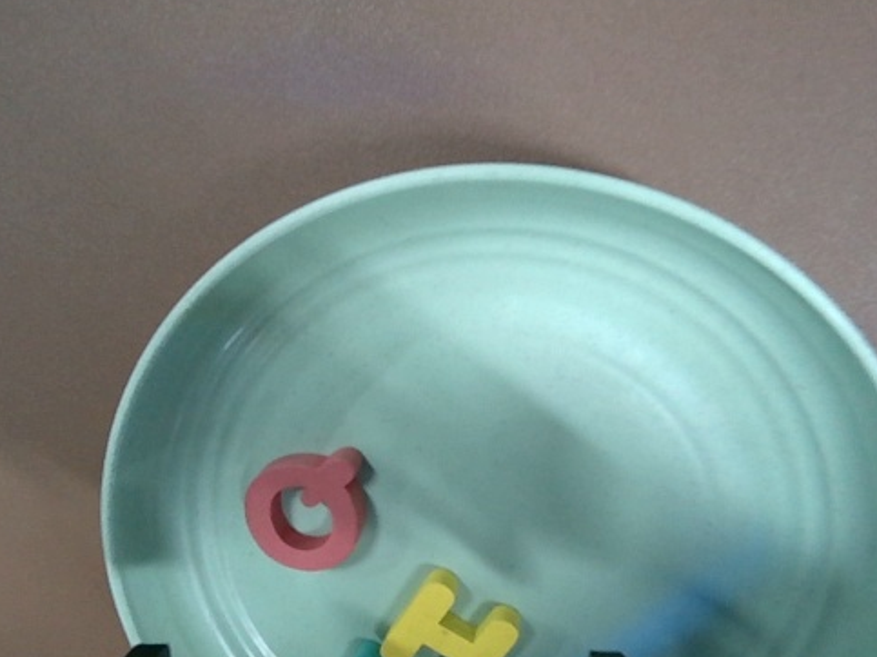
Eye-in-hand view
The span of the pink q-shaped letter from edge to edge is 0.033 meters.
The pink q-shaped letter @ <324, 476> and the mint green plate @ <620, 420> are 0.077 meters apart.
